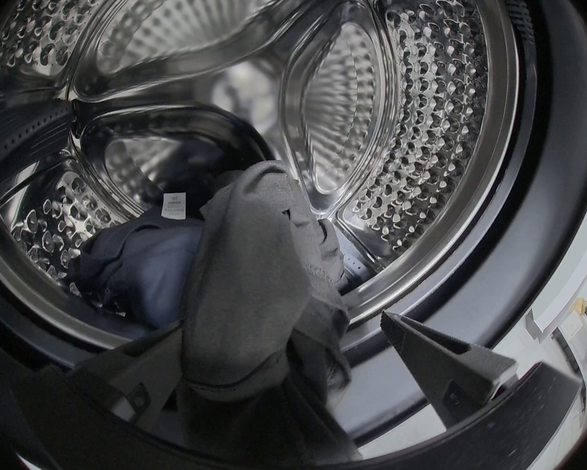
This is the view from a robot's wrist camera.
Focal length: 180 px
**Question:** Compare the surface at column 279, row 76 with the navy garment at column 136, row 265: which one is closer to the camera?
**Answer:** navy garment at column 136, row 265

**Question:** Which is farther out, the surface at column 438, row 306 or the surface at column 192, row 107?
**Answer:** surface at column 192, row 107

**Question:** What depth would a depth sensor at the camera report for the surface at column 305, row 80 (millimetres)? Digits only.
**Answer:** 180

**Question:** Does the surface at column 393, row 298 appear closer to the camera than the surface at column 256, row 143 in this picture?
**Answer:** yes

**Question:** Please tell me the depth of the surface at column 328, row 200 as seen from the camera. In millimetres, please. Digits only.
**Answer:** 327

